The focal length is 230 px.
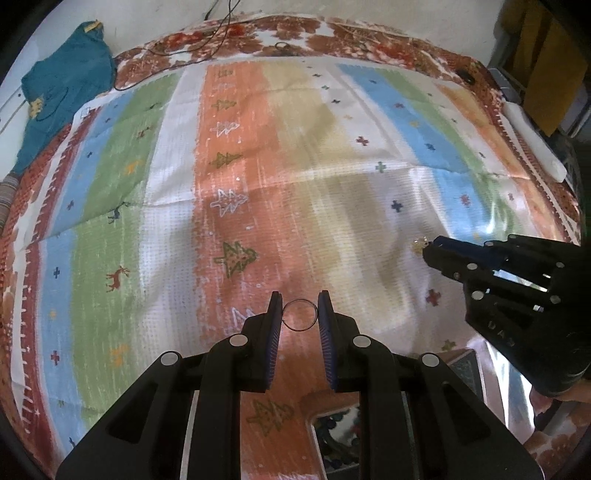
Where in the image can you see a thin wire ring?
[300, 315]

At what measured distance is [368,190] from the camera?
257 mm

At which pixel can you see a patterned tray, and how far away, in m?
[340, 436], 0.144 m

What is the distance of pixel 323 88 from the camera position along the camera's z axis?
0.356 m

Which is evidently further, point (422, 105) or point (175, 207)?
point (422, 105)

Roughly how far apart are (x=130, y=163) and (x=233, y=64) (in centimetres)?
34.2

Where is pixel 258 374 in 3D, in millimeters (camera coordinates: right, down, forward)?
(-13, 41, 62)

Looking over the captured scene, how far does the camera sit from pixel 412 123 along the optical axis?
13.46 inches

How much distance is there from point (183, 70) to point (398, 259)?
1.934ft

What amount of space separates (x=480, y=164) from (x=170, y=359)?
0.531m

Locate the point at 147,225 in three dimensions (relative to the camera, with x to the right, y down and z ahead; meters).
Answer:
(-0.166, -0.019, 0.208)

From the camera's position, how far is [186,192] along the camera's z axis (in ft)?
0.764

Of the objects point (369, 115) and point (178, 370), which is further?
point (369, 115)

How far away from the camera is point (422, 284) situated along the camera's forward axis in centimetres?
21.5

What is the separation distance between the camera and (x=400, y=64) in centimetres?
50.8

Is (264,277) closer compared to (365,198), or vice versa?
(264,277)

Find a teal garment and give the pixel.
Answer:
[62,100]

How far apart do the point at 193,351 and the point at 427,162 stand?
0.385 meters

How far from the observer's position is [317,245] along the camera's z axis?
22.5cm

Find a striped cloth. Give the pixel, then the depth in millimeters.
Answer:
(295,155), 269 millimeters

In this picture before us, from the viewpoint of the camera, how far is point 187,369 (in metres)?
0.062
